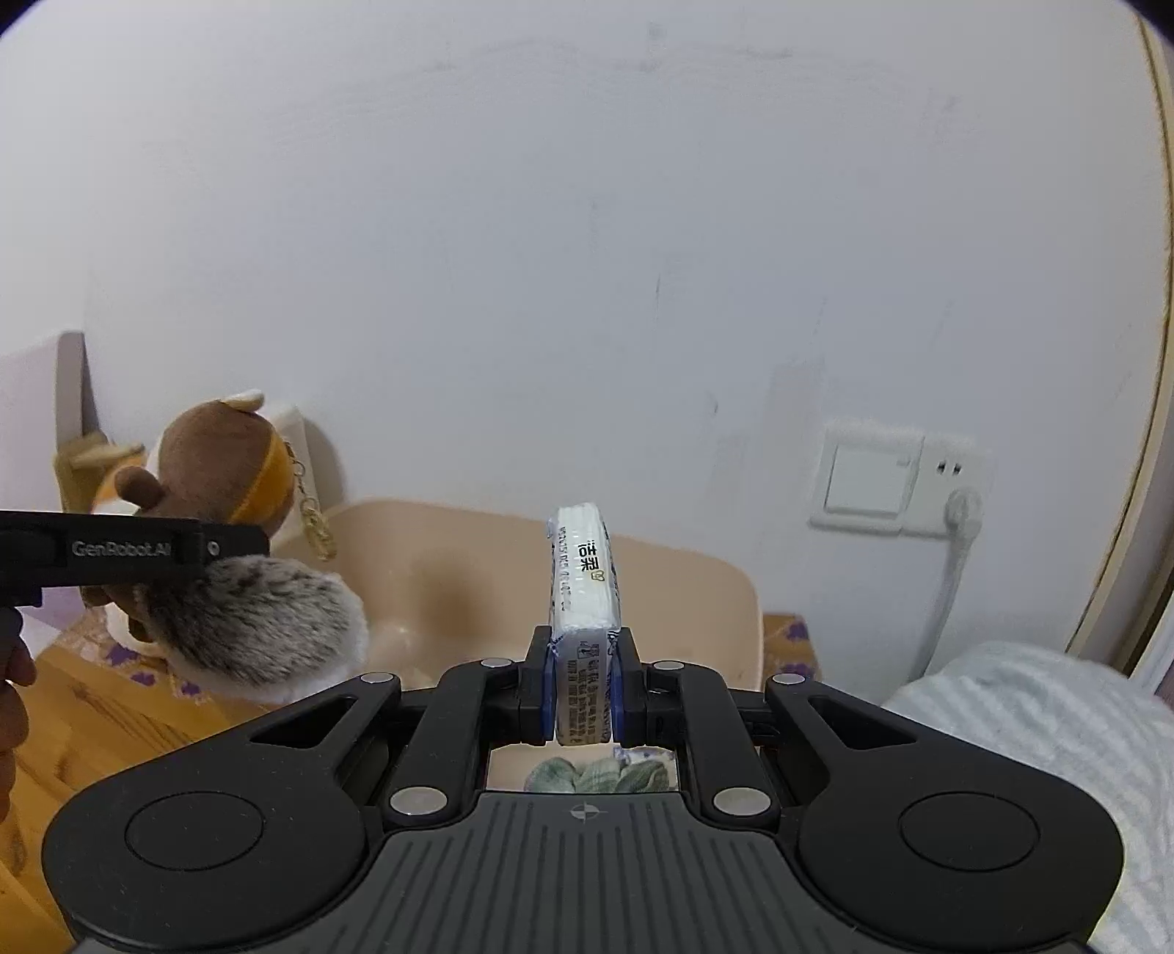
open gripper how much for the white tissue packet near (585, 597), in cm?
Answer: 1.5 cm
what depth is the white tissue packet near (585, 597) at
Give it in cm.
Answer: 12.2 cm
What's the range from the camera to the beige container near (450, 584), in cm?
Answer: 40.5 cm
